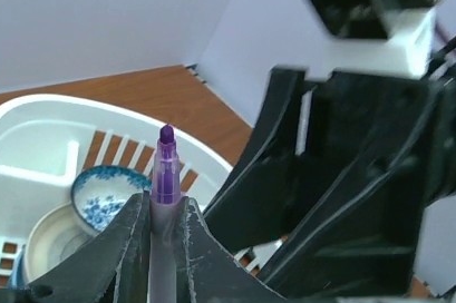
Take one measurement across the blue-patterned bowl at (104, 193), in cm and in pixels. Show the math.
True span ≈ 8.5 cm
Edge pixels: (76, 213), (131, 169)
Span in the image = sqrt((131 - 76)^2 + (213 - 169)^2) = 70 px
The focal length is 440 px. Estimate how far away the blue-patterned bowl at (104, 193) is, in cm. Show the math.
Distance from the camera = focal length * true span / span in the image = 440 * 8.5 / 70 = 53.4 cm
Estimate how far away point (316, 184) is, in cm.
24.3
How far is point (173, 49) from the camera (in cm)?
100.1
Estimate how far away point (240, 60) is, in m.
1.043
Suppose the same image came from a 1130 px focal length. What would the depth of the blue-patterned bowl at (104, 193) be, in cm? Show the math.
Distance from the camera = focal length * true span / span in the image = 1130 * 8.5 / 70 = 137.2 cm
